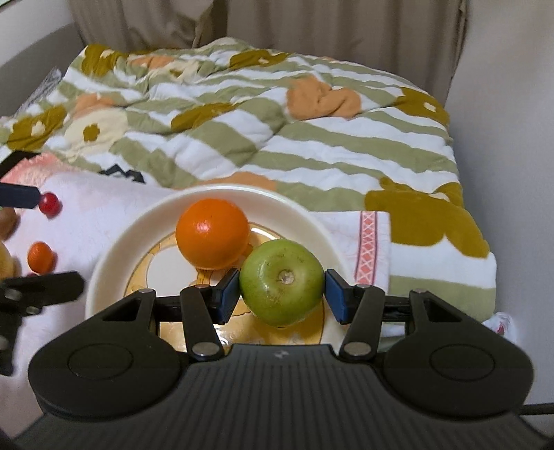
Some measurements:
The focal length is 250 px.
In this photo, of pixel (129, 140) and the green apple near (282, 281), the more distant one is pixel (129, 140).
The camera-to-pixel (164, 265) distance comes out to 20.2 cm.
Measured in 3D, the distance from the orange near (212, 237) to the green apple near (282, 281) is 7.4 cm.
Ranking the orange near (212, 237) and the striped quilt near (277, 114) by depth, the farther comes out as the striped quilt.
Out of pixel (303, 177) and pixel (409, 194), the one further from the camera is pixel (303, 177).
